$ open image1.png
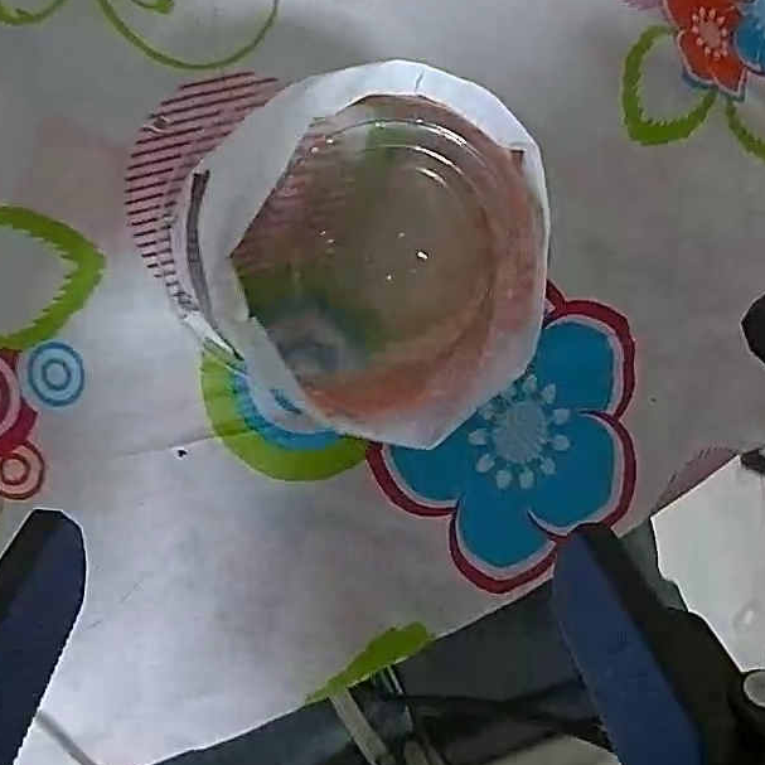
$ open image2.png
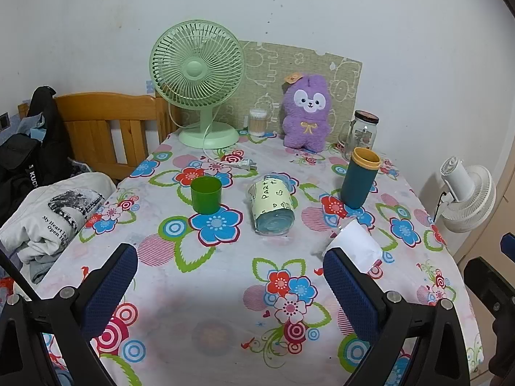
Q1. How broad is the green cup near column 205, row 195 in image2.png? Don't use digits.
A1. five centimetres

